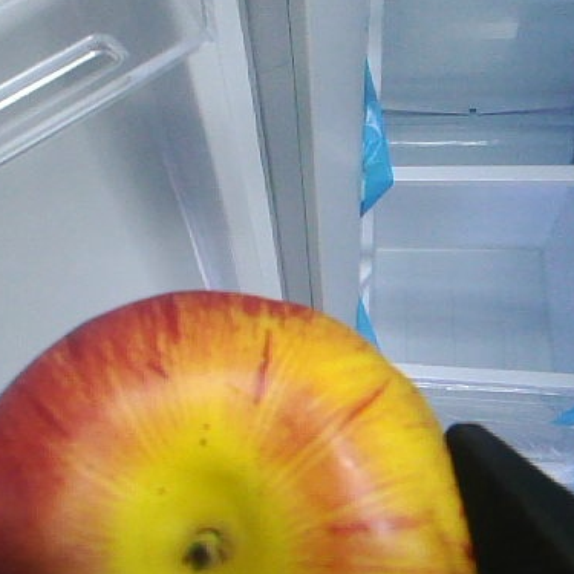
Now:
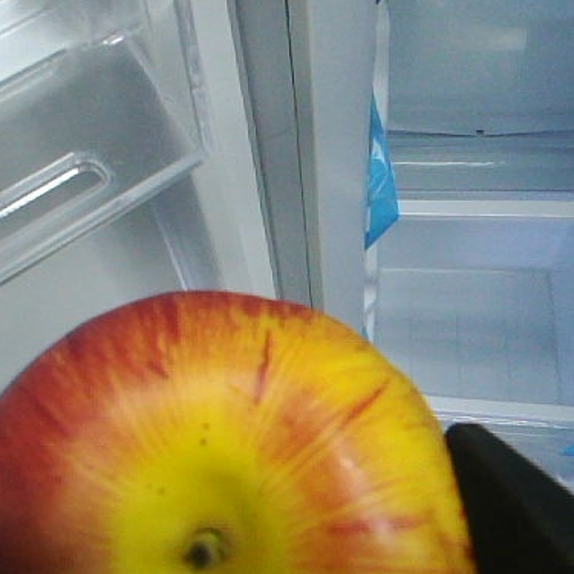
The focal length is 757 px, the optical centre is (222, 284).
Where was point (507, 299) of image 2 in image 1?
[500, 277]
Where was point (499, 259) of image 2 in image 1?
[492, 238]
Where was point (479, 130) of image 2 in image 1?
[472, 109]
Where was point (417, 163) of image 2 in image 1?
[411, 141]
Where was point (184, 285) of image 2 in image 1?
[186, 221]
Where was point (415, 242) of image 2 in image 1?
[410, 222]
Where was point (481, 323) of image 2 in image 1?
[475, 301]
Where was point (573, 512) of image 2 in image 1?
on the gripper
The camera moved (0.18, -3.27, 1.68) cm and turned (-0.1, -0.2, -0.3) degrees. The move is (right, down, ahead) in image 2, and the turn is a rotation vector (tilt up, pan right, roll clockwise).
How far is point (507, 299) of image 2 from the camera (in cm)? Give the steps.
In image 1: (500, 277)
Lens distortion: small
Corrected for the turn = (500, 277) rotated by (0.1, 0.2, 0.3) degrees = (503, 277)
Parallax in y = 277 - 299 = -22 px
Pixels from centre = 277 - 284 = -7 px
Depth = (focal length * move down - pixels from centre * move ahead) / parallax = (757 * (-3.27) - (-7) * 1.68) / (-22) = (-2475.39 - (-11.76)) / (-22) = -2463.63 / (-22) = 112.0 cm
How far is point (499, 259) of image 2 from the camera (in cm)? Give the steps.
In image 1: (492, 238)
Lens distortion: small
Corrected for the turn = (492, 238) rotated by (0.1, 0.2, 0.3) degrees = (495, 238)
Parallax in y = 238 - 259 = -21 px
Pixels from centre = 238 - 284 = -46 px
Depth = (focal length * move down - pixels from centre * move ahead) / parallax = (757 * (-3.27) - (-46) * 1.68) / (-21) = (-2475.39 - (-77.28)) / (-21) = -2398.11 / (-21) = 114.2 cm
